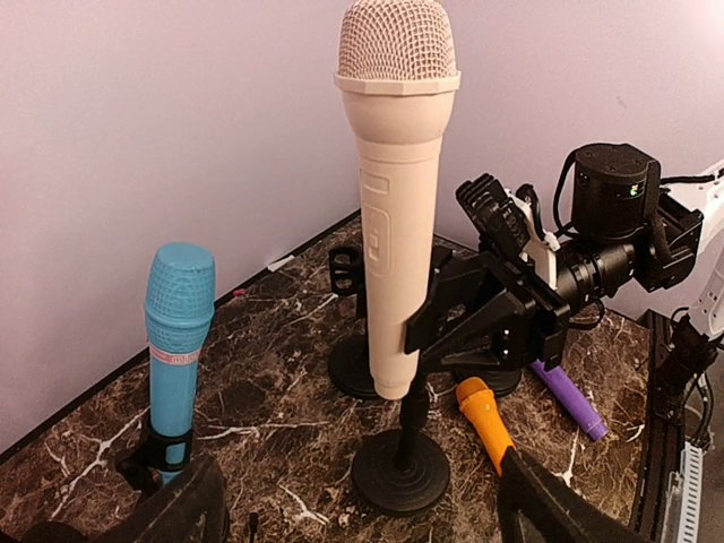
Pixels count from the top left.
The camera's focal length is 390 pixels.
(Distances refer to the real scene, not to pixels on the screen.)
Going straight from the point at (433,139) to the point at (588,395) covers 556mm.
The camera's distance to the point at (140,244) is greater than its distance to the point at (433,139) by 344mm.
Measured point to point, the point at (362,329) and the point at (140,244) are 361mm apart.
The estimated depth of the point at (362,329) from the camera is 613mm.
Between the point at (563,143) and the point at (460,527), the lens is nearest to the point at (460,527).
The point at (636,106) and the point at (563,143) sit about 172mm from each other.
